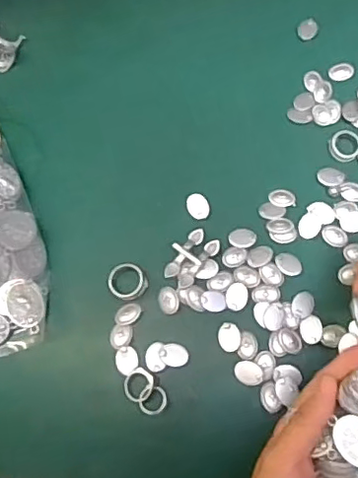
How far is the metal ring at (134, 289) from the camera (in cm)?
39.7
